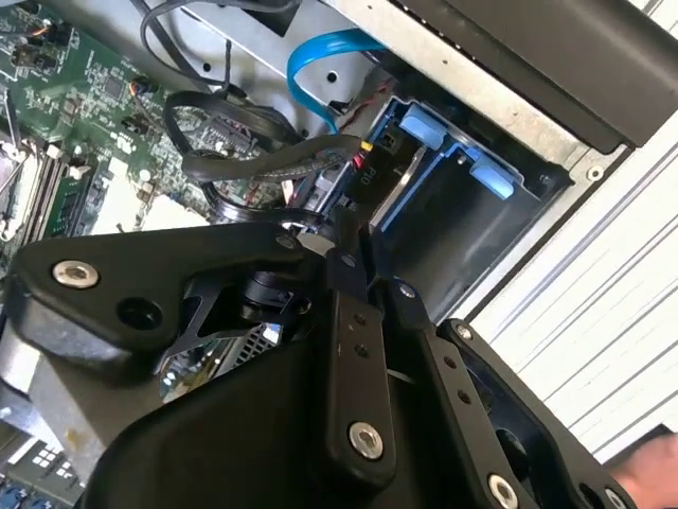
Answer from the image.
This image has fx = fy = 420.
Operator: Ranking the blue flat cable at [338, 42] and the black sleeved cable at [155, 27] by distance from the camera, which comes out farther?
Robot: the black sleeved cable
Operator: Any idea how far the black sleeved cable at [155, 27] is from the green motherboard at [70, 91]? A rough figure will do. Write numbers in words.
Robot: eight centimetres
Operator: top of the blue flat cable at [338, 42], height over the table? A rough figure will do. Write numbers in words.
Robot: sixteen centimetres
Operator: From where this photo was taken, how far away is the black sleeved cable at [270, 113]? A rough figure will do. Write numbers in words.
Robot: twenty-eight centimetres
